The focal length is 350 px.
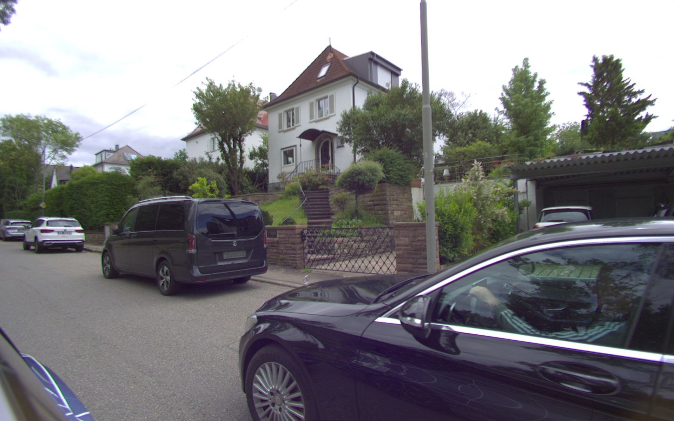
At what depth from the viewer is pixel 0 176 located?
4918 centimetres

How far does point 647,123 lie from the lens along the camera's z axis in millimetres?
23548

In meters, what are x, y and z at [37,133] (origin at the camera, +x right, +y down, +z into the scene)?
(-38.36, -9.64, 45.58)

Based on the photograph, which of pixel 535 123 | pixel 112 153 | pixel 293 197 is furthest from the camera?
pixel 112 153

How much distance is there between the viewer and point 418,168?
15.2 meters

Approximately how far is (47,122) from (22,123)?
3.47m

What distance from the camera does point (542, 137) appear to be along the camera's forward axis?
15.3 m

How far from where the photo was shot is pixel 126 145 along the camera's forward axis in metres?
57.5

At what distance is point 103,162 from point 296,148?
42556 millimetres

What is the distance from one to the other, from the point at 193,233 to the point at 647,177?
14.5m

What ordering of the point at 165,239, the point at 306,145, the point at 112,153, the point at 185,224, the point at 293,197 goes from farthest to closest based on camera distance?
the point at 112,153 → the point at 306,145 → the point at 293,197 → the point at 165,239 → the point at 185,224

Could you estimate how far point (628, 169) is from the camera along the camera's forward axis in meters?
10.9

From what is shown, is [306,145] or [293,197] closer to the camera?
[293,197]

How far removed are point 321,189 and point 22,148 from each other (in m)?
51.8

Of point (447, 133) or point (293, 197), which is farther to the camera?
point (293, 197)

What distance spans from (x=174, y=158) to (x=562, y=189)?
22.6m

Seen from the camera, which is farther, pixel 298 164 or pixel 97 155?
pixel 97 155

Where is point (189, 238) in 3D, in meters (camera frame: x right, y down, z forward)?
(-2.51, 0.50, 6.19)

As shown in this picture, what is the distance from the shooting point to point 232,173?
81.4 feet

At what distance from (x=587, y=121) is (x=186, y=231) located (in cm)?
3101

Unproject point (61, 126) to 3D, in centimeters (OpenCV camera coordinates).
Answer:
(-3725, -1110, 4825)

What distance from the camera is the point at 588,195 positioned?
45.6 ft

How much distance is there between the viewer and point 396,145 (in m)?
15.5
